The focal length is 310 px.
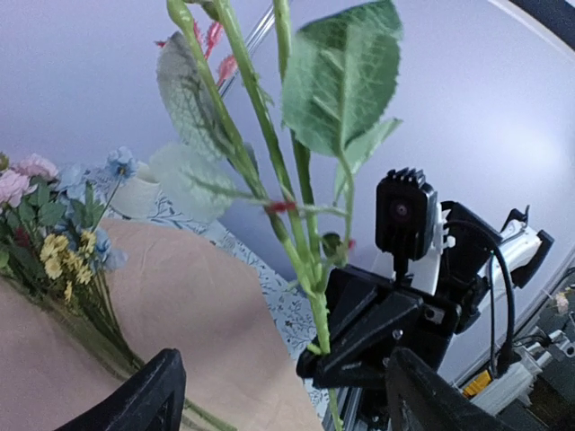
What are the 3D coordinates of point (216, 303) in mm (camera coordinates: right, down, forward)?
(-116, 157, 504)

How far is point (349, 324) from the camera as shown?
169mm

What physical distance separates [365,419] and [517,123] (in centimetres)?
72.2

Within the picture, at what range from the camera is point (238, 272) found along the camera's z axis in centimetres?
60.7

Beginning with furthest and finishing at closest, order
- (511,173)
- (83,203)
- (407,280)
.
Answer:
1. (511,173)
2. (83,203)
3. (407,280)

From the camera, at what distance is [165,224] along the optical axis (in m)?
0.620

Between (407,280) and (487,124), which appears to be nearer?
(407,280)

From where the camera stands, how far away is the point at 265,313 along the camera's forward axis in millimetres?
565

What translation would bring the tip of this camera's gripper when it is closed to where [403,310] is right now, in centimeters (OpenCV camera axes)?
(7.1, 0.7, 7.4)

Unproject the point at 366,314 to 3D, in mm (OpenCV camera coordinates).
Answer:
(48, 61, 171)

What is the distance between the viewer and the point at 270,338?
20.06 inches

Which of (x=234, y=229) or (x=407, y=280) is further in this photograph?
(x=234, y=229)

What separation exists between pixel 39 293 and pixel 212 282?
306mm

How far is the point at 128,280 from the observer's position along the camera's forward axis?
413 millimetres

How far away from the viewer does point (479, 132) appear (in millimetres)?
606

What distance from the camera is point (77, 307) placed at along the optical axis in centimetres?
28.6

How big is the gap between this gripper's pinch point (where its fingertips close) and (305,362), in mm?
55

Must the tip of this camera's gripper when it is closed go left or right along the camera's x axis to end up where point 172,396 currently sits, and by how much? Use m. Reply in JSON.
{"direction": "left", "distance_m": 0.036}

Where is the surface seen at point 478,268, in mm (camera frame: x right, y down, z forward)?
(167, 49, 225)

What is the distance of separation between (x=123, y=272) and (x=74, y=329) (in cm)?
14.4

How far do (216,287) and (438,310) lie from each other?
42.8cm

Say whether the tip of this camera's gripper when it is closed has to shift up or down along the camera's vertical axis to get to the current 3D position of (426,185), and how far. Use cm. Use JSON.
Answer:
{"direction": "up", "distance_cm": 6.7}

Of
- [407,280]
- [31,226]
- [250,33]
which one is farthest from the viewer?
[250,33]

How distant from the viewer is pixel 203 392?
33.4 centimetres

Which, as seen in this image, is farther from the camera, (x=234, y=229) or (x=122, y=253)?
(x=234, y=229)

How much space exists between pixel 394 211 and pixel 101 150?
676mm

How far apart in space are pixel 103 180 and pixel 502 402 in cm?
109.6
